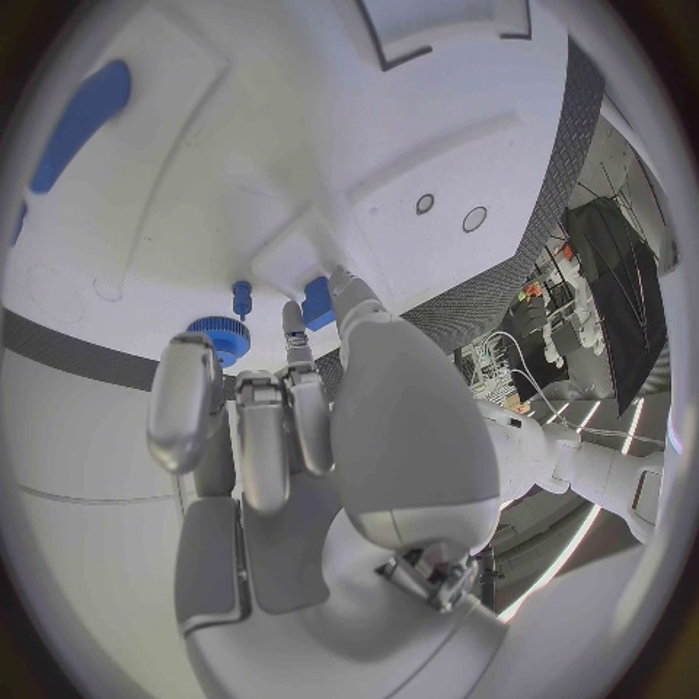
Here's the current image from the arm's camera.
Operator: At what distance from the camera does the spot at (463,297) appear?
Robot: roughly 26.2 cm
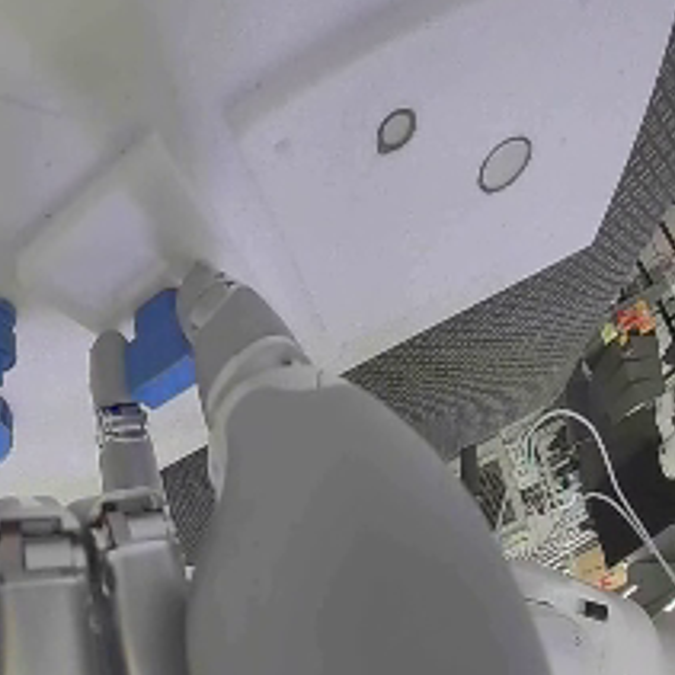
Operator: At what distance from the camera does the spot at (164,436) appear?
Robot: roughly 22.8 cm
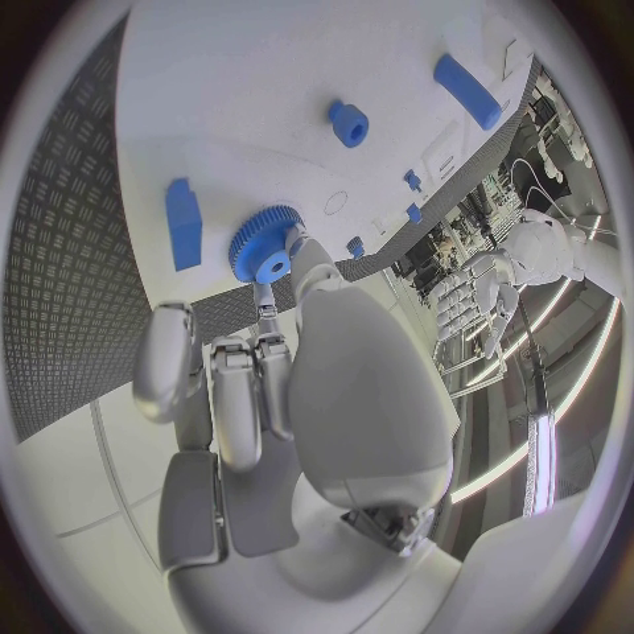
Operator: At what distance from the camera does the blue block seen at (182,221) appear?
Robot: roughly 5.0 cm
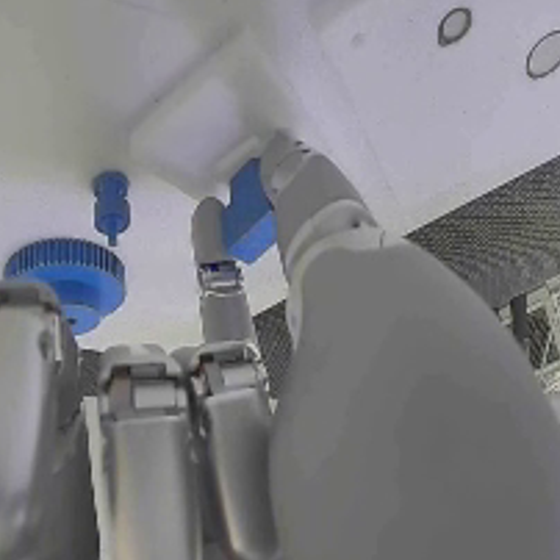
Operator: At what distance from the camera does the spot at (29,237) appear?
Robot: roughly 14.6 cm
